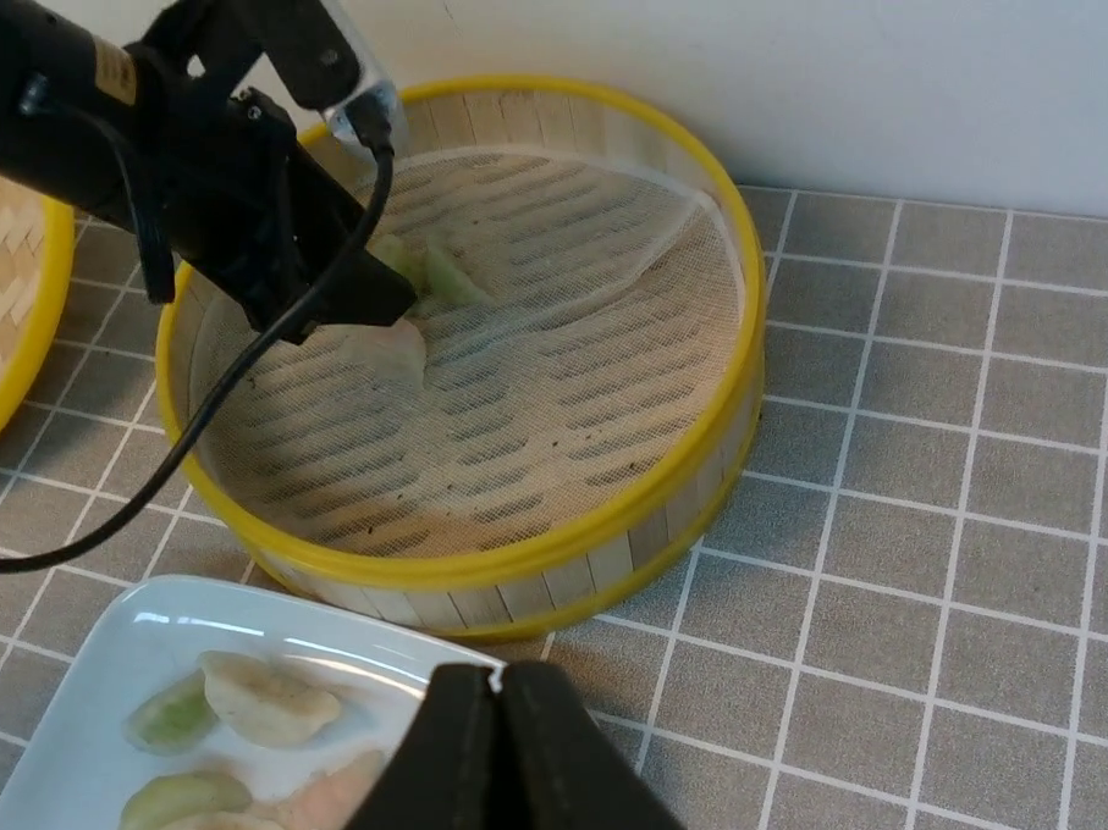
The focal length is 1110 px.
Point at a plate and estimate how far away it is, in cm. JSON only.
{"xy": [181, 618], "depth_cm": 47.3}
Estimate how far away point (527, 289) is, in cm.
51.1
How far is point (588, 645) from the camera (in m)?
0.449
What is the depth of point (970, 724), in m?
0.404
